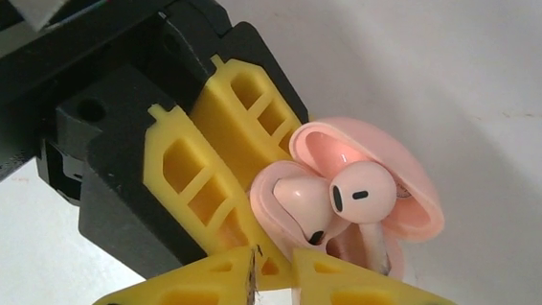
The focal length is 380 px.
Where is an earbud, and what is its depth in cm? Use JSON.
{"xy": [301, 195], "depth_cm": 9.6}
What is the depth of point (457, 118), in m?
0.18
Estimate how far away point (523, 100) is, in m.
0.18
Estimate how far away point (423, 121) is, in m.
0.18
